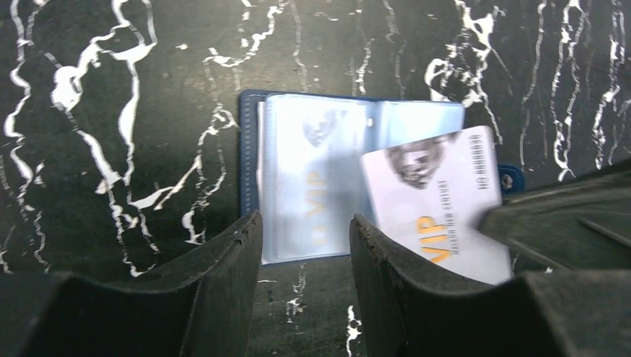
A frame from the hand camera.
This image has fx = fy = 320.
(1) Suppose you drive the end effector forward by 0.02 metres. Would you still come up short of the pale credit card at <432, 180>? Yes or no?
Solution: No.
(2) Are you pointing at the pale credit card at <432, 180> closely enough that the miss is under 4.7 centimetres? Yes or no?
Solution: No.
